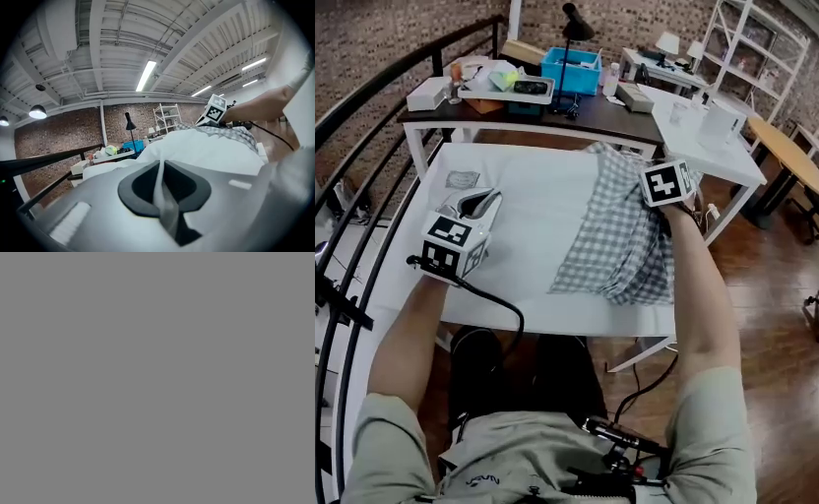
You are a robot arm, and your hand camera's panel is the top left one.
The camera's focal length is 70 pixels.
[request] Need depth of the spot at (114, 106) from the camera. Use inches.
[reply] 102.9 inches
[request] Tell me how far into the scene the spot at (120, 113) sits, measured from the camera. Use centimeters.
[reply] 269.1 centimeters
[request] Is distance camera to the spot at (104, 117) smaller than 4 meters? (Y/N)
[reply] Y
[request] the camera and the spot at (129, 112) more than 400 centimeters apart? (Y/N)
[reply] N
